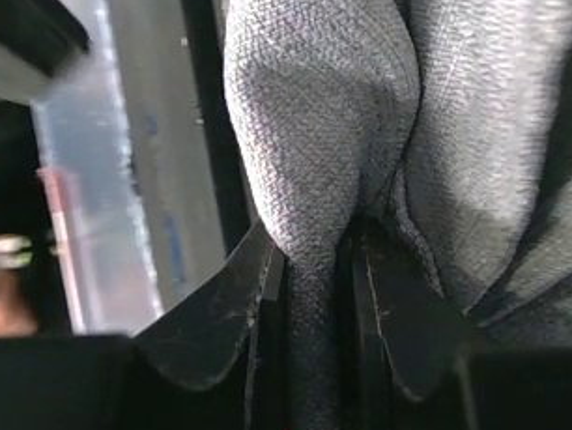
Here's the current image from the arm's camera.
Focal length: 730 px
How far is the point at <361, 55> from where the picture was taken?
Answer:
Around 0.110 m.
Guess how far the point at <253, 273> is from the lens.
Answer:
I'd estimate 0.108 m.
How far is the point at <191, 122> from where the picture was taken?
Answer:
Roughly 0.268 m from the viewpoint.
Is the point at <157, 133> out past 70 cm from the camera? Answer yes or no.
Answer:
No
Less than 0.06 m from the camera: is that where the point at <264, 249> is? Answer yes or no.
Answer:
No
